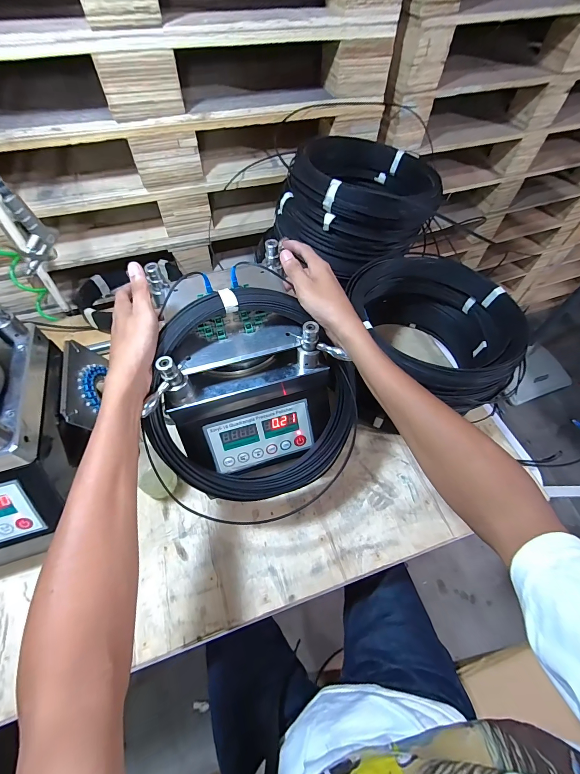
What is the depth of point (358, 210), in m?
0.605
